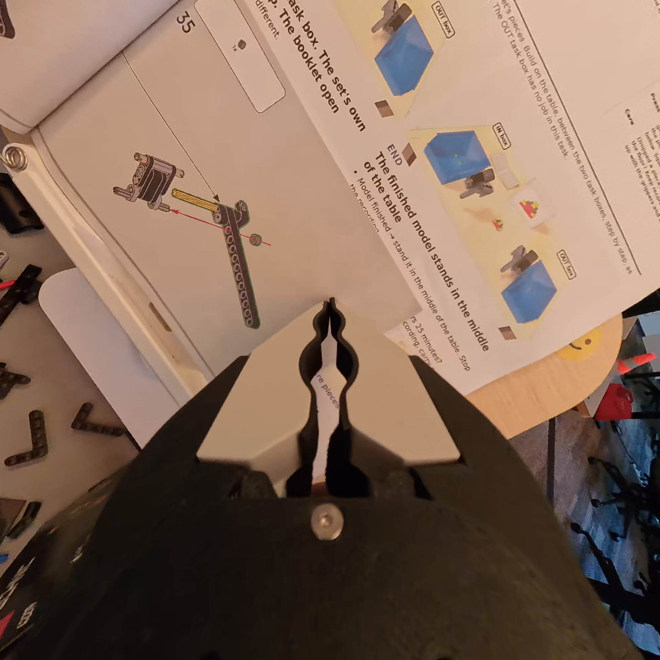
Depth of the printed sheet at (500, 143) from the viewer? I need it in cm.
Approximately 13.7 cm
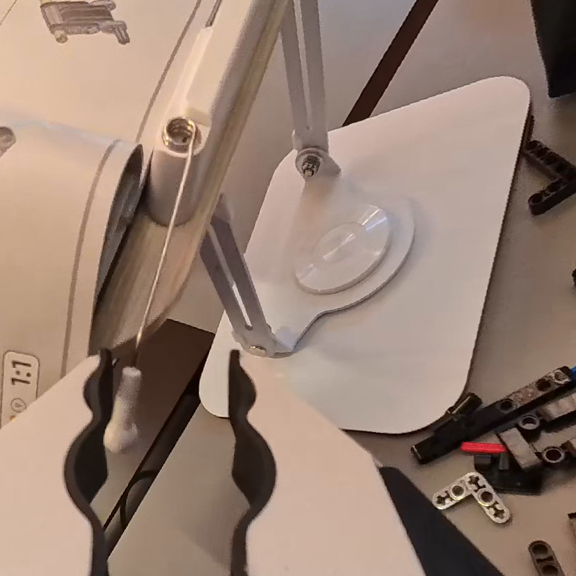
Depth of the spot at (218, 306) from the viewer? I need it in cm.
Approximately 40.0 cm
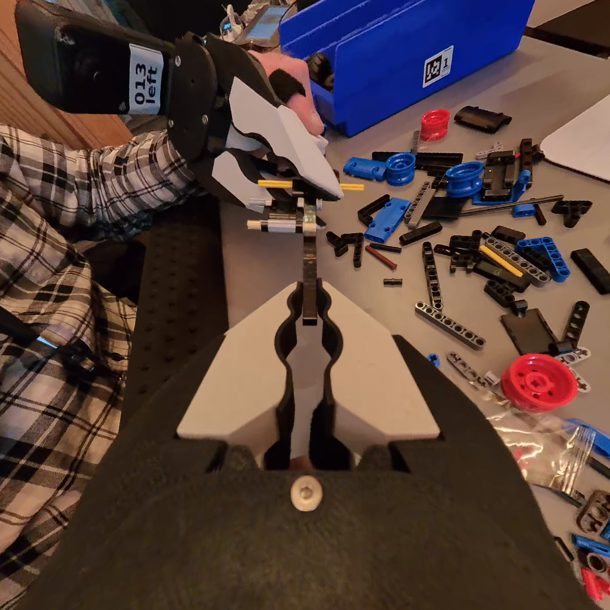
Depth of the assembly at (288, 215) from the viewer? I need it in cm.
Approximately 15.9 cm
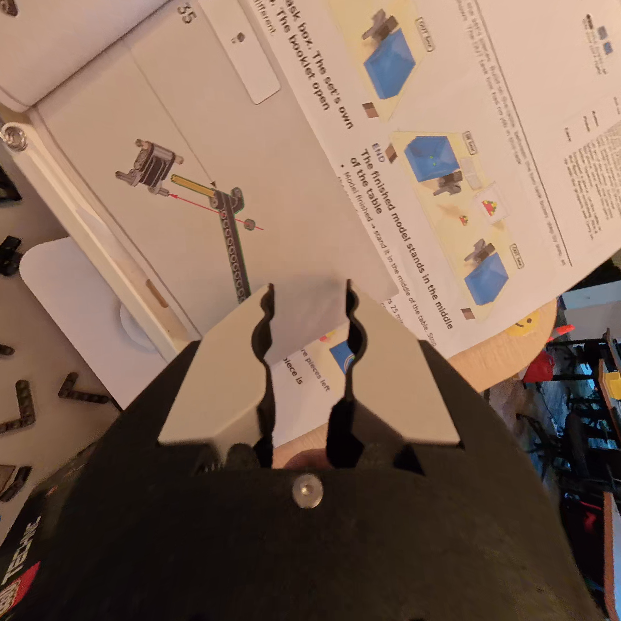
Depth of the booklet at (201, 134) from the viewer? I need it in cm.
Approximately 13.9 cm
